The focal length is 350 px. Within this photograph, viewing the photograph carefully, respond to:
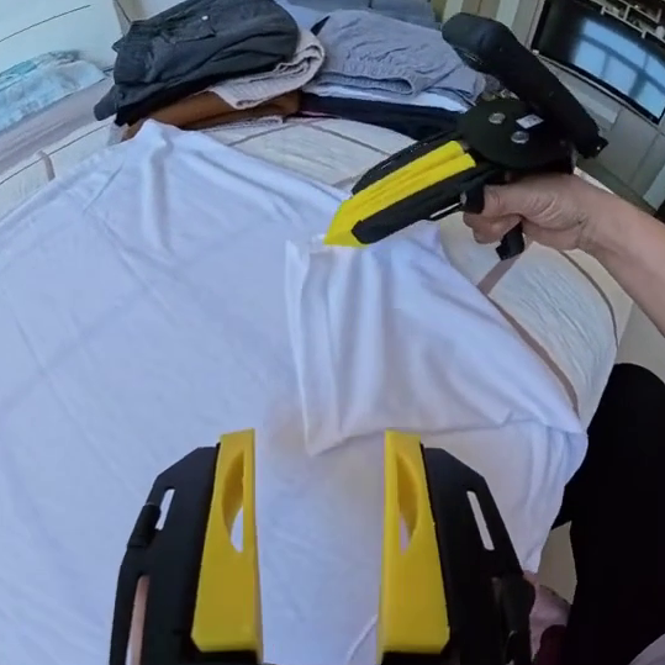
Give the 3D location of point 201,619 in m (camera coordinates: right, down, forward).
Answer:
(-0.026, 0.055, 0.048)

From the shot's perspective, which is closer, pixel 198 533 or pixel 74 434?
pixel 198 533

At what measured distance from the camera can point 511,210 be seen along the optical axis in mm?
198

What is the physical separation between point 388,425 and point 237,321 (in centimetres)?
13.0

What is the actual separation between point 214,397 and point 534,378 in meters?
0.246

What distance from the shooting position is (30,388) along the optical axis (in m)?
0.200

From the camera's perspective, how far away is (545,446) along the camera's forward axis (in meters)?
0.228

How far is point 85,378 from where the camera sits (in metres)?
0.210

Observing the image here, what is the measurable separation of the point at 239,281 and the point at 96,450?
167 mm

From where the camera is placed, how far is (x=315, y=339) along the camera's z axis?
0.246 meters

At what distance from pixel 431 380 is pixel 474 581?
18.5 centimetres

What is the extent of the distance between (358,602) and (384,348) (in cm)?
16.8

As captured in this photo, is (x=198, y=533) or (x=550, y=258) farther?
(x=550, y=258)

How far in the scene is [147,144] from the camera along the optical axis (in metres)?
0.458

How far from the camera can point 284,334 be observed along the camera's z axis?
0.247m

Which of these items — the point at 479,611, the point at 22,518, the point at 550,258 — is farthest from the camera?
the point at 550,258

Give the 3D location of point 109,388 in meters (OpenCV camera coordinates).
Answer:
(-0.153, 0.030, 0.206)

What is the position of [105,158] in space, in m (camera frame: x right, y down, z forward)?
(-0.337, -0.300, 0.455)

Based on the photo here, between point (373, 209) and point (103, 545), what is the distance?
0.823ft

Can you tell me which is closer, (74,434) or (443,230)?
(74,434)

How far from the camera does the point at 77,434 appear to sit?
0.182 m

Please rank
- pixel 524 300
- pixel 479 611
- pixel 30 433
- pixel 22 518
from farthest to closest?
pixel 524 300 > pixel 30 433 > pixel 22 518 > pixel 479 611

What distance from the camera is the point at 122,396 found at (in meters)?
0.203
